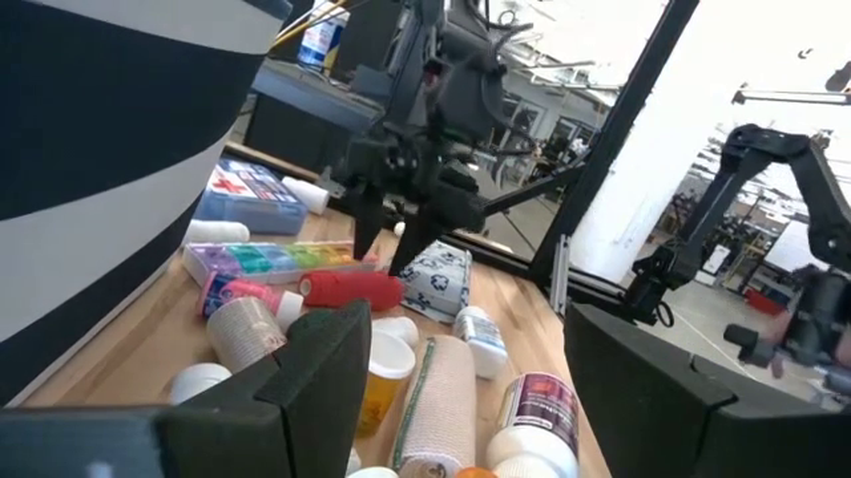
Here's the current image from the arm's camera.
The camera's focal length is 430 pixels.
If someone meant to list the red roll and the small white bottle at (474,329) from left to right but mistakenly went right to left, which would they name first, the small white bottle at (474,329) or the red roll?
the small white bottle

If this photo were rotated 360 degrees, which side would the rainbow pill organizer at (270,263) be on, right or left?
left

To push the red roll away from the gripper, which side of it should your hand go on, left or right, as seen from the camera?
right

